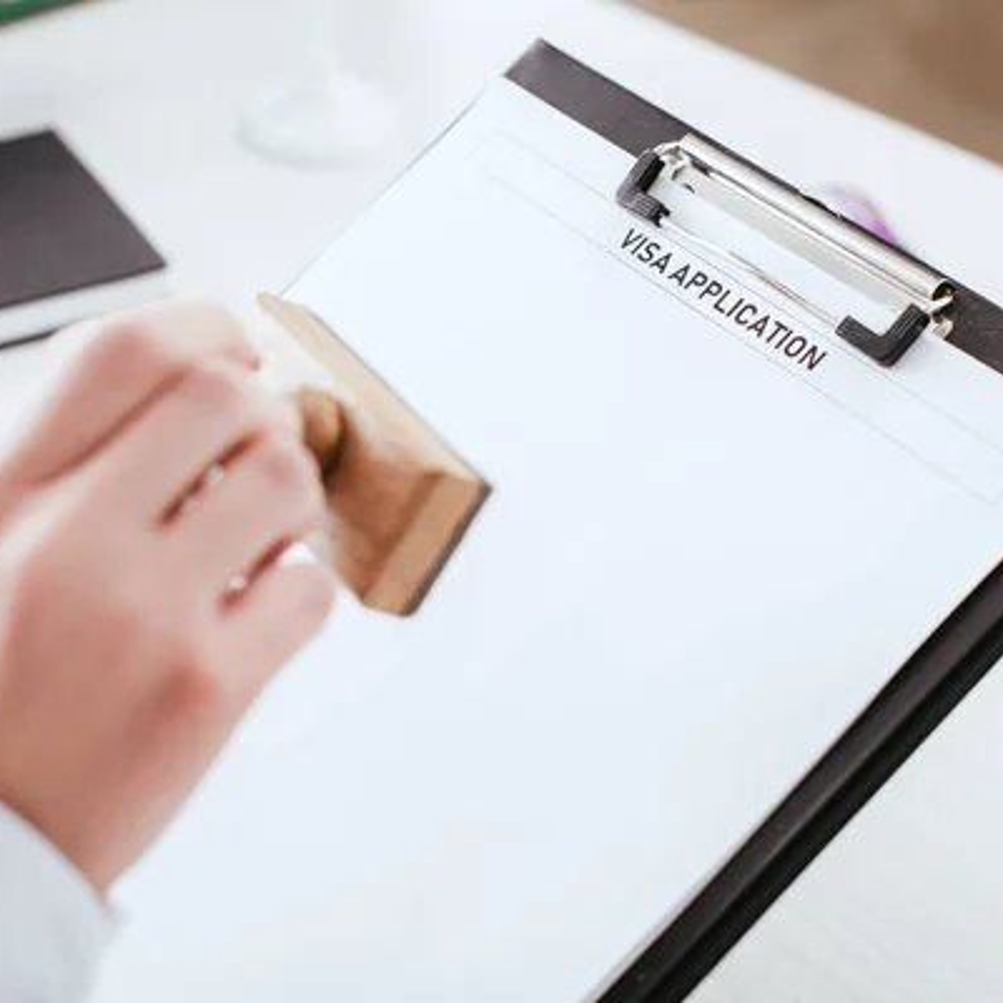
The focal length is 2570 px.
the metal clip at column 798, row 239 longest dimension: 10.0 cm
